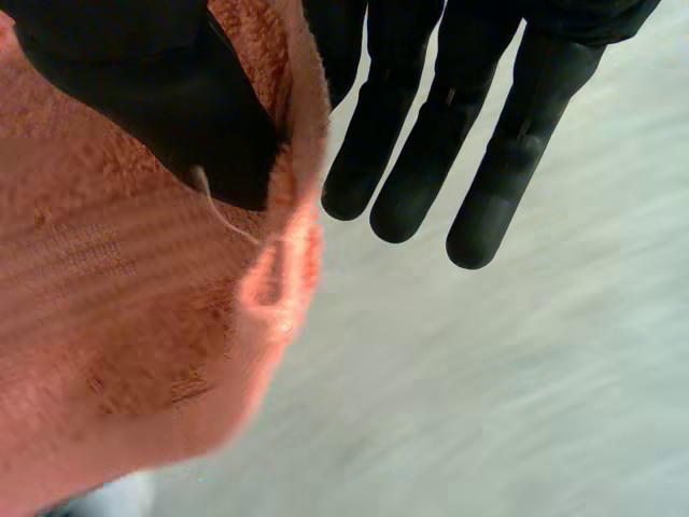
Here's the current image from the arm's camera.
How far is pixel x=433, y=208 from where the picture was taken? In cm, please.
Relative to the camera, pixel x=433, y=208 sits at a depth of 54.5 cm.
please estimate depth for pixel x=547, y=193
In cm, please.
Looking through the camera, pixel x=547, y=193 is about 55.4 cm away.
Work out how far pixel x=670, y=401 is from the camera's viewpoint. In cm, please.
The estimated depth of pixel x=670, y=401 from the camera is 59.3 cm.
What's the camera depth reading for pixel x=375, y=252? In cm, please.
The range from the camera to pixel x=375, y=252 is 54.6 cm.
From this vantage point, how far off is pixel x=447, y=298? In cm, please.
Pixel x=447, y=298 appears at a camera distance of 56.0 cm.
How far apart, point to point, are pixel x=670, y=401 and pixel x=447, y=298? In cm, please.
Going straight from pixel x=670, y=401 to pixel x=447, y=298 covers 35.9 cm.
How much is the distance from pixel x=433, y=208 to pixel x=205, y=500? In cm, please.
The distance separating pixel x=433, y=208 and pixel x=205, y=500 is roughly 49.5 cm.
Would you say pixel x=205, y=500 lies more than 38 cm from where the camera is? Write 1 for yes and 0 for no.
1
